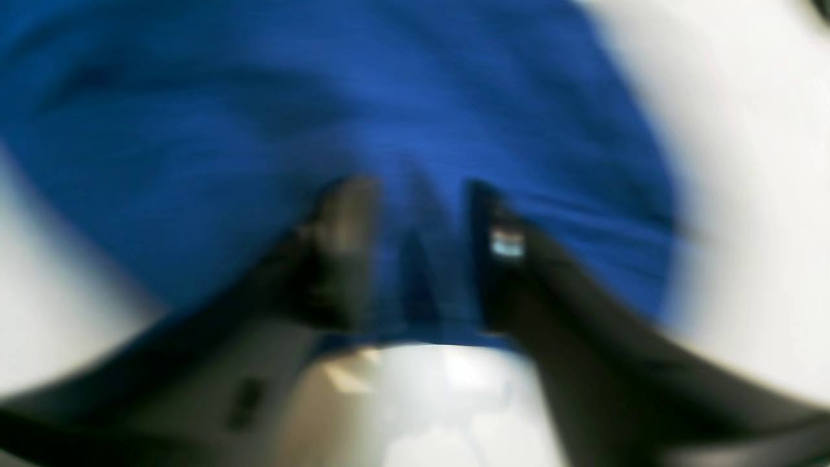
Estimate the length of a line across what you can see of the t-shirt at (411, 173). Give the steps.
Real size: about 28.2 cm
Edges: (25, 173), (668, 173)
Size in pixels = 668 - 25 = 643 px
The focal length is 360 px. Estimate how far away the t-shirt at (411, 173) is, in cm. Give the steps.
Distance from the camera = focal length * real size / size in pixels = 360 * 28.2 / 643 = 15.8 cm
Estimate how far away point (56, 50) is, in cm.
13.0
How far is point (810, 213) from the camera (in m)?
0.21
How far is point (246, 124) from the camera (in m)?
0.14
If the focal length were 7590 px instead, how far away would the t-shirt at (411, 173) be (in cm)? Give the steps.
Distance from the camera = focal length * real size / size in pixels = 7590 * 28.2 / 643 = 332.9 cm
